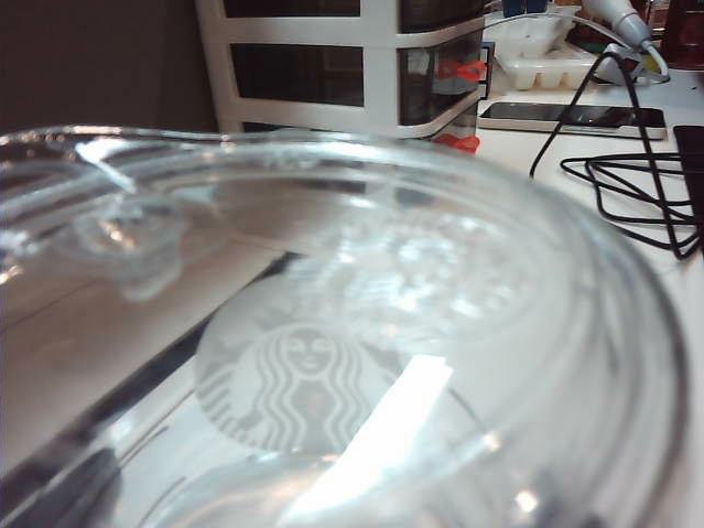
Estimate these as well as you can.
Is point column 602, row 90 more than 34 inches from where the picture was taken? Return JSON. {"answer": false}
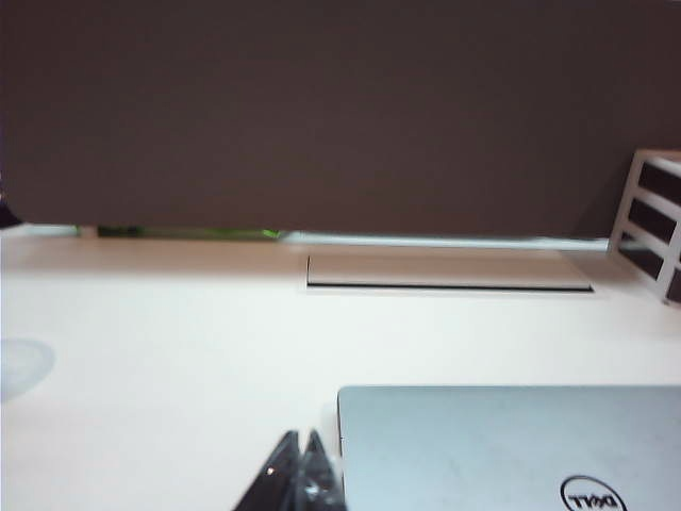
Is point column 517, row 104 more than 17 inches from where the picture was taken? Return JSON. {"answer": true}
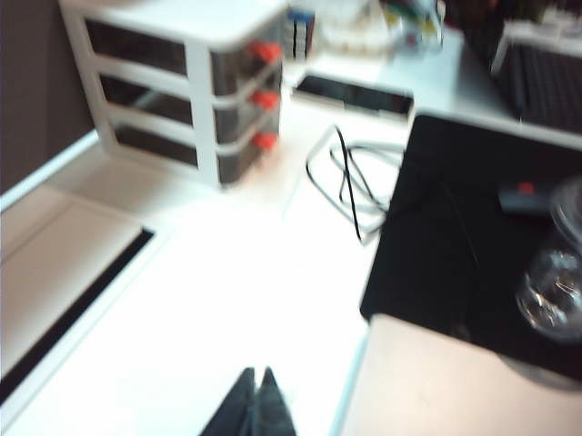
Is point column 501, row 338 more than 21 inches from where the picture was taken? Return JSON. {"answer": false}
